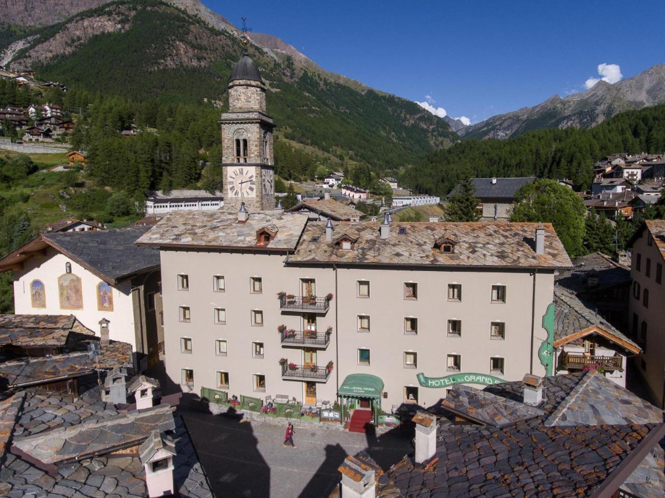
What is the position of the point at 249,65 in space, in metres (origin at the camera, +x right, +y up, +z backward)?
(-6.59, 14.71, -37.09)

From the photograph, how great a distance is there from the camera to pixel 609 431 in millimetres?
10562

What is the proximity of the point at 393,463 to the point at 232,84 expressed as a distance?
29.8m

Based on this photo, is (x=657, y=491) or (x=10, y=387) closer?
(x=657, y=491)

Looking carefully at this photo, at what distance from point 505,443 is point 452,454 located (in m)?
1.32

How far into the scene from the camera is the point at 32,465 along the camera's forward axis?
351 inches

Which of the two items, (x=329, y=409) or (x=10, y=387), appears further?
(x=329, y=409)

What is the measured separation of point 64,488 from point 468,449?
888cm

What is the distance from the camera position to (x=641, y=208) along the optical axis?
78.8 metres

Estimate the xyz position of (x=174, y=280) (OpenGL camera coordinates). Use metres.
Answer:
(-9.72, -1.95, -28.48)

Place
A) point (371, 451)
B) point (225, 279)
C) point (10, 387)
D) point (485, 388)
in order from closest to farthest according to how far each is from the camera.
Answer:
point (10, 387) < point (485, 388) < point (371, 451) < point (225, 279)

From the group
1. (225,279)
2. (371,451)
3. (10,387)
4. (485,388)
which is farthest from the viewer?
(225,279)

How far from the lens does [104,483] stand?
351 inches

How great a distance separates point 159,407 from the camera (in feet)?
37.1

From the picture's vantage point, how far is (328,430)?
84.2ft

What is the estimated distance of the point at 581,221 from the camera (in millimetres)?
55438

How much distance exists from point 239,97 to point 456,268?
22909 millimetres

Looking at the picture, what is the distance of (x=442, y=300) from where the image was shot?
24.7 meters

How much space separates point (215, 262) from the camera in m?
27.8

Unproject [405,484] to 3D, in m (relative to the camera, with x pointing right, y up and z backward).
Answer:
(1.70, -5.52, -10.88)

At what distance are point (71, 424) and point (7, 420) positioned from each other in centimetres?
131

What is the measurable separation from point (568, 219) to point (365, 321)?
3674 centimetres

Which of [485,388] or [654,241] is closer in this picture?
[485,388]
